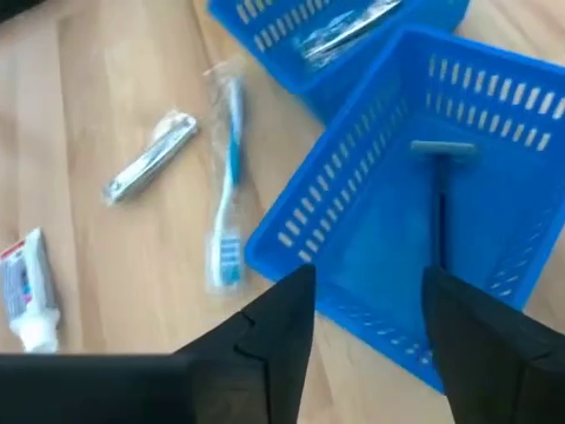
### Would you say the dark razor seen at (440,187) is left or right of the gripper?
right

### How far ahead of the fingertips is the dark razor seen at (440,187), measured along the gripper's pointing direction? In m, please.
0.113

